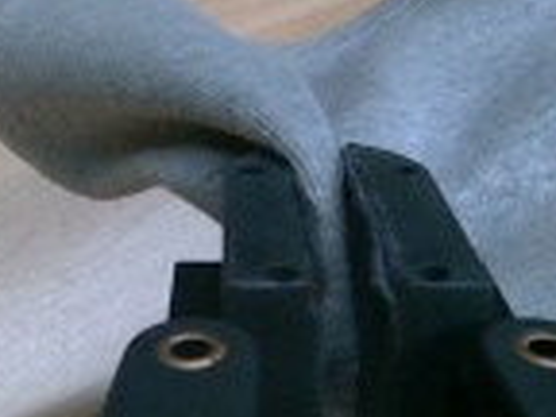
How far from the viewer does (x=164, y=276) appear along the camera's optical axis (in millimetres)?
269

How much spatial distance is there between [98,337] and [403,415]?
0.183 metres

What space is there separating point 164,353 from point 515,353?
1.17 inches

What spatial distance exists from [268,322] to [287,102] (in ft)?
0.139

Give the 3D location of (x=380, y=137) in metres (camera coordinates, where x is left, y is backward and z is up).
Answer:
(-0.016, -0.130, 0.011)

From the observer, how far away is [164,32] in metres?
0.119

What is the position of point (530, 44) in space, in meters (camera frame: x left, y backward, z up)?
(-0.049, -0.163, 0.032)

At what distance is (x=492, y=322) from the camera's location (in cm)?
8.1

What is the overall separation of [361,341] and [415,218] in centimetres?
1.5

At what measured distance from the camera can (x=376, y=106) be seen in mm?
141

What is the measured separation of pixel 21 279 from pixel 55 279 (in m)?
0.010

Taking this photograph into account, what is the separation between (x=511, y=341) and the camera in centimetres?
7.4

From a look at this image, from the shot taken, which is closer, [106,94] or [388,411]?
[388,411]

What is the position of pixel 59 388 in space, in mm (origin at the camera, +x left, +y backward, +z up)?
(63, -241, -52)

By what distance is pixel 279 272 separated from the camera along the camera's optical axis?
8.3cm

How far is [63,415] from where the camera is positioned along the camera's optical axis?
0.237 meters

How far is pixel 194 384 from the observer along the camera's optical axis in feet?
0.223

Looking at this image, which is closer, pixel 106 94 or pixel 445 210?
pixel 445 210

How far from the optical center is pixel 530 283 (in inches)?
5.91

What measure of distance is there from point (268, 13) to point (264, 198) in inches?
10.29
